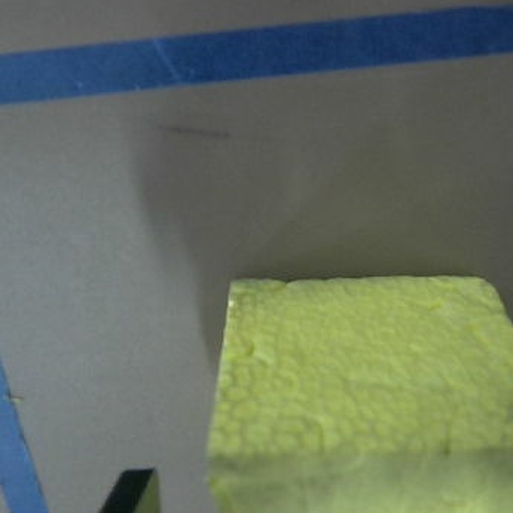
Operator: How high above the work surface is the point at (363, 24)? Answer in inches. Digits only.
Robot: 0.0
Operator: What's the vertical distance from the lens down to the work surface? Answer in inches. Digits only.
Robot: 5.5
